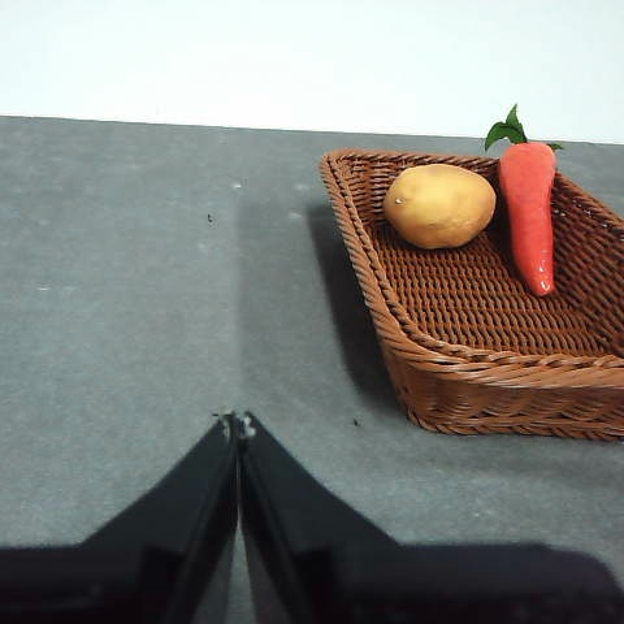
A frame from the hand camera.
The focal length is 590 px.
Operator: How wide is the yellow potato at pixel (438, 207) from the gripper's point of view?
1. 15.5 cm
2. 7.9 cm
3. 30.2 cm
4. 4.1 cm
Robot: 2. 7.9 cm
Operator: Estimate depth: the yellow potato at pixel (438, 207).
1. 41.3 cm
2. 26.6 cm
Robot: 1. 41.3 cm
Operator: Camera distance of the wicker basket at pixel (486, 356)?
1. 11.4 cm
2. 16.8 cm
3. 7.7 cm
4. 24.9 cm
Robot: 4. 24.9 cm
